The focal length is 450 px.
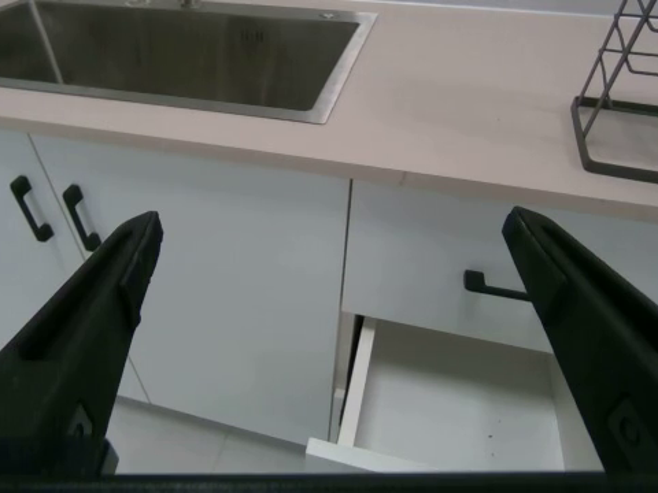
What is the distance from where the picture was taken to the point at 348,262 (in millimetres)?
540

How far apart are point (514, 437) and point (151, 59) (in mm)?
946

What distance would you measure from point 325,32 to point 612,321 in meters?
0.81

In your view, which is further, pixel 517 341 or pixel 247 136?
pixel 517 341

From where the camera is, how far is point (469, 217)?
46.3cm

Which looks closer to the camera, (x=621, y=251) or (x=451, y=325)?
(x=621, y=251)

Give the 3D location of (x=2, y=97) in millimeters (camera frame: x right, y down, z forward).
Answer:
(-402, -183, 524)

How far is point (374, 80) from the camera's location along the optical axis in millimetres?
595

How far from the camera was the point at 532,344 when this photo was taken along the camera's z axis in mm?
564

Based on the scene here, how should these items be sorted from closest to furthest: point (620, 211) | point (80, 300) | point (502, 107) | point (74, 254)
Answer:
point (80, 300), point (620, 211), point (502, 107), point (74, 254)

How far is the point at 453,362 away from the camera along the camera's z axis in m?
0.75

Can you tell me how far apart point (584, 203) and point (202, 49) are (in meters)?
0.74

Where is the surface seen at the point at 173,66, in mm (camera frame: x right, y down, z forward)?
(-317, -366, 891)

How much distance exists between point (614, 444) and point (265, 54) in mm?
869

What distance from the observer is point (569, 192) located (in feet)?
1.35

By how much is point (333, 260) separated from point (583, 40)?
566 millimetres

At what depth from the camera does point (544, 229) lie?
12.0cm

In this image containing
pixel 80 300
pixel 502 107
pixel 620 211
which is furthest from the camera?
pixel 502 107

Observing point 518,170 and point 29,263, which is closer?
point 518,170

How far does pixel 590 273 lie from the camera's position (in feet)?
0.34

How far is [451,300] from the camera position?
54.5cm

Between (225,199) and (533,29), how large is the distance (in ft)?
2.04

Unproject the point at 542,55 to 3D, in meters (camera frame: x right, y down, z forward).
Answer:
(0.313, -0.282, 0.677)
